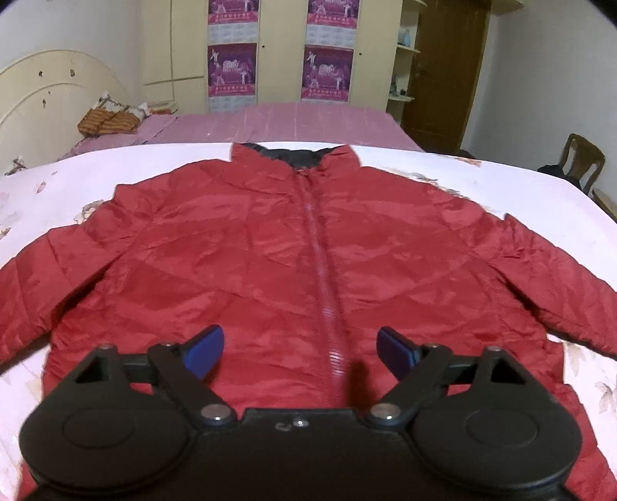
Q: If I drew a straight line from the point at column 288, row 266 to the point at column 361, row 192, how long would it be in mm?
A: Close to 150mm.
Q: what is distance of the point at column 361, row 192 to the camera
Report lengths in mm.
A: About 325mm.
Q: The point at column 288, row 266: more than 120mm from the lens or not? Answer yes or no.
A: yes
